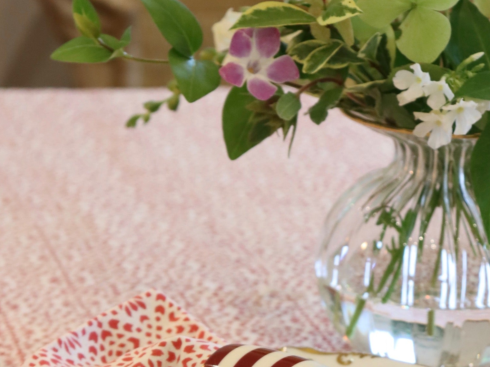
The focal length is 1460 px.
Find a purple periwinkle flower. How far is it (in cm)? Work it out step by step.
Location: (257, 62)
Endpoints: (233, 37), (285, 82)
Size in pixels = √((285 − 233)² + (82 − 37)²) = 69 px
Physical size ≈ 3.4 cm
Distance from the camera = focal length × physical size ÷ size in pixels = 1460 × 3.4 ÷ 69 = 71.9 cm
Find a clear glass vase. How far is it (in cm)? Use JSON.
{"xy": [431, 263], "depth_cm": 79.3}
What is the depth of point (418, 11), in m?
0.684
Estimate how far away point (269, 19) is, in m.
0.707
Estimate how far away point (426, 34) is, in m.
0.687
